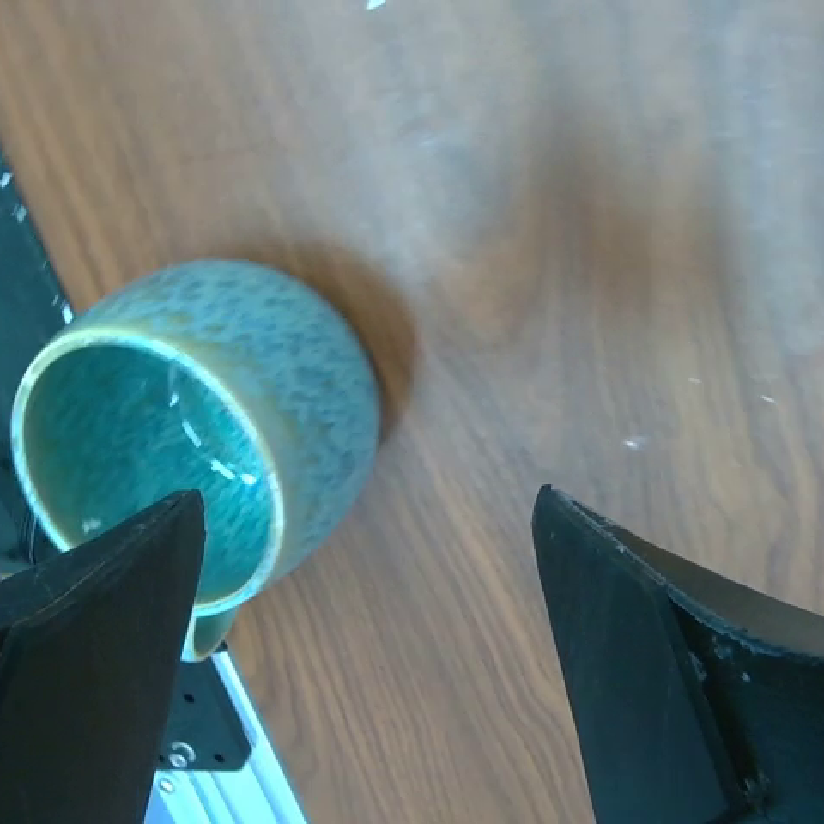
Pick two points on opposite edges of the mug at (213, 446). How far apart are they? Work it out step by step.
Physical size: about 9.4 cm
Edge pixels: (82, 315), (314, 547)
Apparent size = sqrt((314 - 82)^2 + (547 - 315)^2) = 328 px
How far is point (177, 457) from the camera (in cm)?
26.7
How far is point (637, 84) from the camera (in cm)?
19.1
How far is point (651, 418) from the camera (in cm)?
22.7
